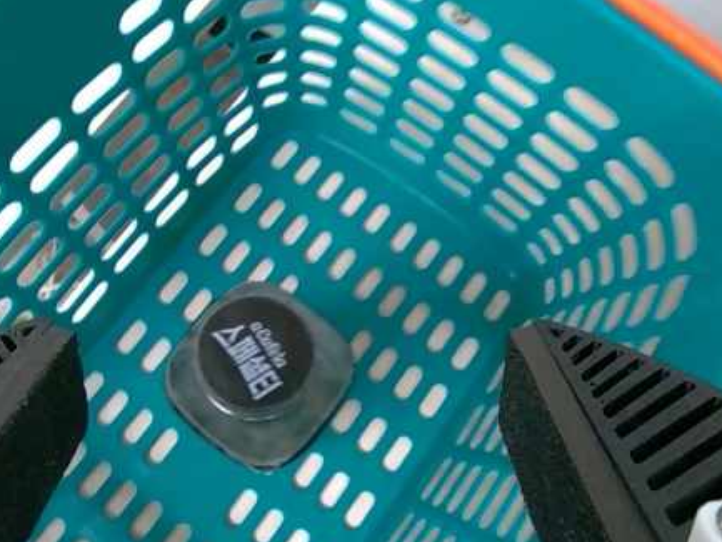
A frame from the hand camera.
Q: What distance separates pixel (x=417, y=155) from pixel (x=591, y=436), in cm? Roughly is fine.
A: 32
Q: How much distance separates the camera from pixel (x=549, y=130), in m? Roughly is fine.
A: 0.31
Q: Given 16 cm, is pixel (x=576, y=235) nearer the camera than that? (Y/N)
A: N
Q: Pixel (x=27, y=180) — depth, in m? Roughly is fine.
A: 0.26
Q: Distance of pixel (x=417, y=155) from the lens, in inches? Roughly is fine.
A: 15
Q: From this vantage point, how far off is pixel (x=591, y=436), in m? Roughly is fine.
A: 0.09
